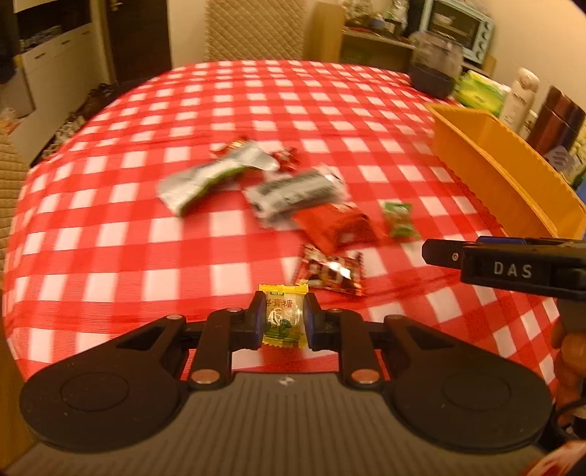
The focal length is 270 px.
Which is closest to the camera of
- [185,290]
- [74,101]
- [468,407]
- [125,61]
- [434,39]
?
[468,407]

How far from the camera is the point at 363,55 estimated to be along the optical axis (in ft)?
3.98

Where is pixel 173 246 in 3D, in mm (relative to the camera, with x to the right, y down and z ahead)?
(-92, 12, 212)

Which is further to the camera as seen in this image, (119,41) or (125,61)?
(125,61)

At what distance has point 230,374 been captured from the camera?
63mm

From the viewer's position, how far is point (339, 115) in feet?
1.25

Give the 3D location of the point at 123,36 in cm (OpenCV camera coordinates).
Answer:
(-171.0, -206.5, 194.5)

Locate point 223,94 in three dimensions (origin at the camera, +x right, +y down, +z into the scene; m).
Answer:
(-0.104, -0.228, 0.408)

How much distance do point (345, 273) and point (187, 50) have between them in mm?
1412

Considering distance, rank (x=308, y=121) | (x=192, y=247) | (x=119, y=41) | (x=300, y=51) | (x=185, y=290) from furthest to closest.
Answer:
(x=119, y=41) > (x=300, y=51) > (x=308, y=121) > (x=192, y=247) > (x=185, y=290)

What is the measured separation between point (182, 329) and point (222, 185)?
191 millimetres

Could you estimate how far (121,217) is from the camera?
0.744 feet

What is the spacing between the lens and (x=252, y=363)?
0.16 meters

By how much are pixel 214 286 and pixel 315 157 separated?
188mm

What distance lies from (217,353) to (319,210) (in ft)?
0.54

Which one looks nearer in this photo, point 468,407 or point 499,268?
point 468,407

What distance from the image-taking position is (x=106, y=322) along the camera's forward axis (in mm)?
162

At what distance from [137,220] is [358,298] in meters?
0.20

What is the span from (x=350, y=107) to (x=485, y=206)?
262 mm

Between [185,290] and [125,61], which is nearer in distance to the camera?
[185,290]

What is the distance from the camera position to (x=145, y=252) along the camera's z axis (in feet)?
0.68

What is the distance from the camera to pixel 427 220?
25.3 centimetres

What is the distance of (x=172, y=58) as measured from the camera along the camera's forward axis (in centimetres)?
111.4
